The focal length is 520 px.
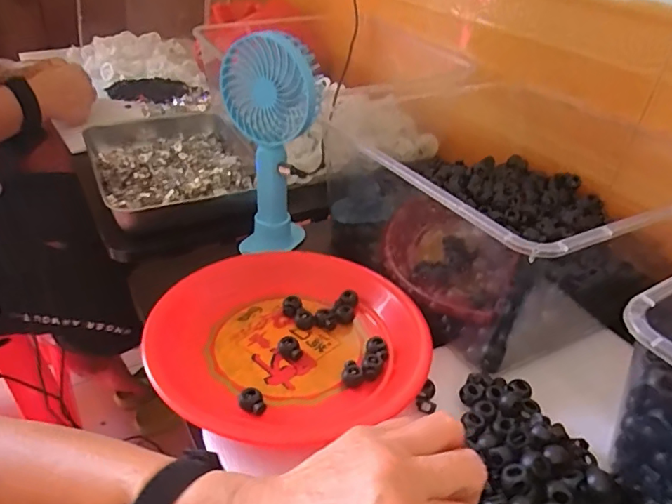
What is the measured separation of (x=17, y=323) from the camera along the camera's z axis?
2.497 feet

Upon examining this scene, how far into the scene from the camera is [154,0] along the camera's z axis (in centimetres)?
114.3

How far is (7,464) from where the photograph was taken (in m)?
0.282

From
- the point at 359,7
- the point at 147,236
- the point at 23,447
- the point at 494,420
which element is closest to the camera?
the point at 23,447

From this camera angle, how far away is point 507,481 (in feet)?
1.094

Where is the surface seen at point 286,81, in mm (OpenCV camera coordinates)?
(-45, -153, 470)

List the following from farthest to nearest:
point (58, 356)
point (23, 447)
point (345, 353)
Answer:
1. point (58, 356)
2. point (345, 353)
3. point (23, 447)

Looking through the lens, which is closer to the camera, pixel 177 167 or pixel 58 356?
pixel 177 167

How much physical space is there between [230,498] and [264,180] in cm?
34.2

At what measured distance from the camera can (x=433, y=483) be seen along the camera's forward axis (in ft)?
0.855

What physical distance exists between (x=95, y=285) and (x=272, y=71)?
0.516 meters

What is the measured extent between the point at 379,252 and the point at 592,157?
0.940 feet

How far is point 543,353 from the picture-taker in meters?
0.457

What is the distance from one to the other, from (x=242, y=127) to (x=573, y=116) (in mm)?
377

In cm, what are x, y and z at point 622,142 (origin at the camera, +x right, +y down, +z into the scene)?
(30.2, -11.7, 58.1)

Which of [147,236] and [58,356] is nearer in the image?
[147,236]

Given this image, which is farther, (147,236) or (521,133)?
(521,133)

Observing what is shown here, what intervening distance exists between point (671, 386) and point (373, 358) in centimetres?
19.7

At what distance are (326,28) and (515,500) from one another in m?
0.768

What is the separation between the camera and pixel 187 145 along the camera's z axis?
75.1 cm

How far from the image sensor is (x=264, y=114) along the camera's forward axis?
51.4 cm

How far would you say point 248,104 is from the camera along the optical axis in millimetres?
505

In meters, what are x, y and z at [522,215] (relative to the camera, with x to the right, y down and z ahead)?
(0.172, -0.034, 0.501)
